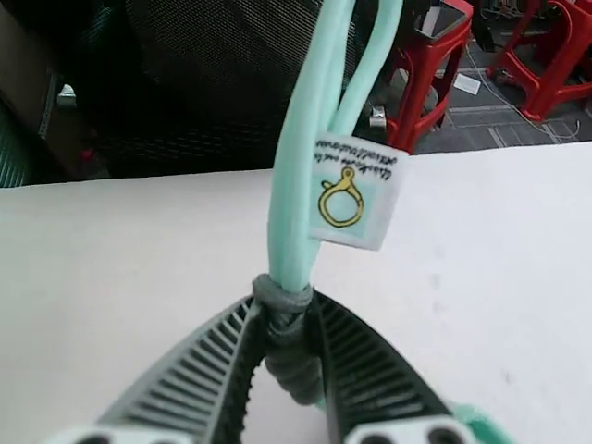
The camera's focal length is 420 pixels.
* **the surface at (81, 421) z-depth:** 0.325 m
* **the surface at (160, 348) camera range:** 0.361 m
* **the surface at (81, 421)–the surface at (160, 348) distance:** 0.076 m
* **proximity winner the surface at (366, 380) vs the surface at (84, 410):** the surface at (366, 380)
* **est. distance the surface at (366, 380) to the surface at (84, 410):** 0.314 m
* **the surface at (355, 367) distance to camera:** 0.099 m
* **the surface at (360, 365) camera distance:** 0.100 m
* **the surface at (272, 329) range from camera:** 0.125 m
